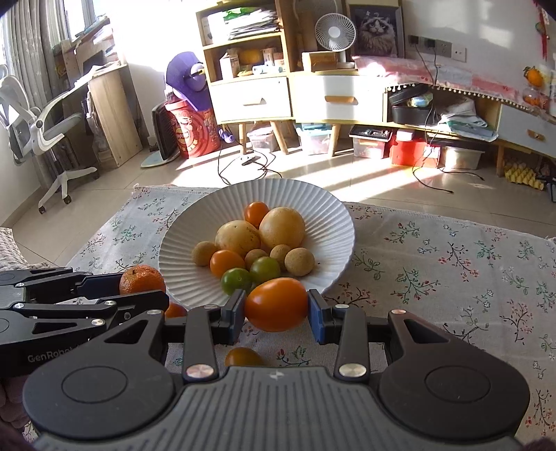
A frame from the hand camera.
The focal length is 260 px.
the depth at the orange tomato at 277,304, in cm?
12.0 centimeters
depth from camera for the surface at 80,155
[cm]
154.4 centimeters
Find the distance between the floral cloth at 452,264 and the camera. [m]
0.242 meters
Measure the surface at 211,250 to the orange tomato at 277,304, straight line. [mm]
158 millimeters
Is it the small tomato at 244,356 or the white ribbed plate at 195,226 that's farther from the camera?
the white ribbed plate
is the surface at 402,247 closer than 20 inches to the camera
yes
